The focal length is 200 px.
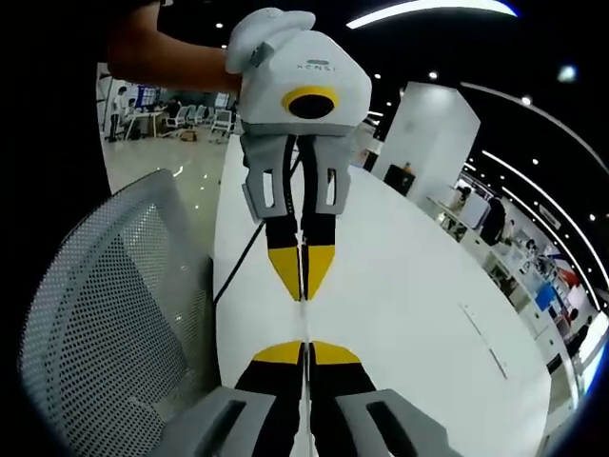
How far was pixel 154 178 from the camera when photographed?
18.5cm

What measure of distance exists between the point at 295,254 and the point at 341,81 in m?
0.120

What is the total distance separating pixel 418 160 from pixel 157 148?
464.6cm

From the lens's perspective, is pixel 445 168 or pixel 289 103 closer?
pixel 289 103

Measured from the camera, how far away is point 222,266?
0.988ft

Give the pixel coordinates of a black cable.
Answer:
(241, 260)

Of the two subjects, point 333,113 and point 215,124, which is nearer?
point 333,113

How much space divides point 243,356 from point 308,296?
0.121m

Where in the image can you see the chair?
(105, 314)

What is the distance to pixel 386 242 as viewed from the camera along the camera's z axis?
57.9 centimetres

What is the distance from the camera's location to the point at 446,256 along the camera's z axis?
0.692 metres

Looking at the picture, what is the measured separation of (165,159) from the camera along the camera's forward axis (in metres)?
2.562

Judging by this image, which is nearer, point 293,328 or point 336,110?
point 336,110

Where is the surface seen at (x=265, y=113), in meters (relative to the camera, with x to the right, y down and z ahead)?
(-0.021, -0.072, 0.093)

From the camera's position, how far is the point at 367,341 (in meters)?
0.270

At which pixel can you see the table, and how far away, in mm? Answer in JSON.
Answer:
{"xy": [419, 305], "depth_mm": 378}

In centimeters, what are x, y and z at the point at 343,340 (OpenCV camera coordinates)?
(5.6, 13.7, 26.2)

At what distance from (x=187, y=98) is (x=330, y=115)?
5.804 m

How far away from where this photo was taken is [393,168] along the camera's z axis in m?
2.424

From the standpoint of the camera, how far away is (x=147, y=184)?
17.3 centimetres
